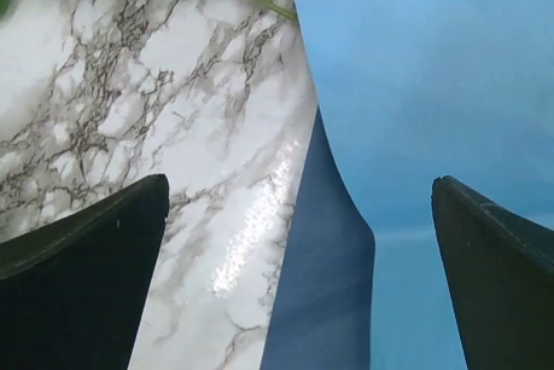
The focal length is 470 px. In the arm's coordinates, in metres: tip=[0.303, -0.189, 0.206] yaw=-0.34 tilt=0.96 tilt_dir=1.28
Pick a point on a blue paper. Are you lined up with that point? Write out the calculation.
Blue paper: pixel (499, 9)
Spot straight below the gripper: (328, 176)
Error right in the image ≈ 0.120 m
Error up in the image ≈ 0.117 m
Image right, in the arm's axes = (cos(yaw), sin(yaw)) = (cos(-0.34), sin(-0.34)) = (0.943, -0.333)
Image up, in the arm's axes = (-sin(yaw), cos(yaw)) = (0.333, 0.943)
Move = error right · image right + error up · image up = 0.120 · (0.943, -0.333) + 0.117 · (0.333, 0.943) = (0.152, 0.070) m
Target = tip + move = (0.303, -0.189) + (0.152, 0.070) = (0.455, -0.119) m
Distance to move = √(0.152² + 0.070²) = 0.167 m
Lined up (within 0.02 m)? 0.167 ≥ 0.02, so no
